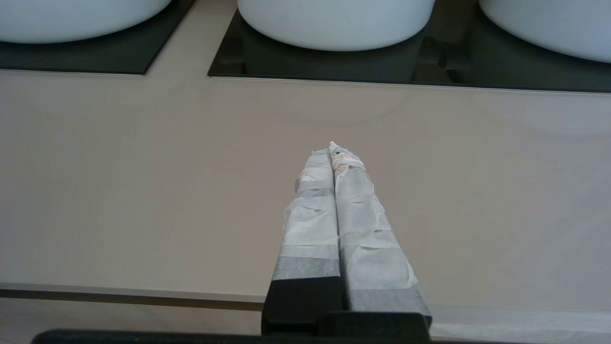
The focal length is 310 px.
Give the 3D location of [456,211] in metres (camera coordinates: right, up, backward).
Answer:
(0.128, -0.032, -0.261)

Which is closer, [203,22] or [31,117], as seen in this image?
[31,117]

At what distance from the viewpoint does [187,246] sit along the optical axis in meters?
0.242

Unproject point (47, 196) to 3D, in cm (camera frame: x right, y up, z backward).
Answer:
(-23.3, -2.0, -27.3)

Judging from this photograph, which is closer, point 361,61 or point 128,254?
point 128,254

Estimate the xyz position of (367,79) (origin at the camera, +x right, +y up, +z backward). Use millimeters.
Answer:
(74, 116, -379)

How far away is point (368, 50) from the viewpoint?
0.418 meters

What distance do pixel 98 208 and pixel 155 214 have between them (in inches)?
2.08

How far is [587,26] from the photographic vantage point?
373mm

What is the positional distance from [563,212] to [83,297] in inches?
15.22

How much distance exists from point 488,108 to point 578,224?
15.0cm

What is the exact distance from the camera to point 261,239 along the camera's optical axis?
245 millimetres

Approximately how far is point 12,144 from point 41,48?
0.190m

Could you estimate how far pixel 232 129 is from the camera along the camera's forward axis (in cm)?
32.4

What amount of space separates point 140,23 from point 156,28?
33 mm

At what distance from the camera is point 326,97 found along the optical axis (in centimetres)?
35.7

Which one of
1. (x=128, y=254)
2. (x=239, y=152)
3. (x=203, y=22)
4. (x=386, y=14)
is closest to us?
(x=128, y=254)

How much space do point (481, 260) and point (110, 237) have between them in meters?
0.294

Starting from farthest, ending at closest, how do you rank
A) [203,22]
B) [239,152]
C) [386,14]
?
[203,22]
[386,14]
[239,152]

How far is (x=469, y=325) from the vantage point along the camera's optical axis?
8.00 inches

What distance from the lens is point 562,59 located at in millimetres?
404

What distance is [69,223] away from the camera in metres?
0.255

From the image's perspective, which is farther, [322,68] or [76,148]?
[322,68]
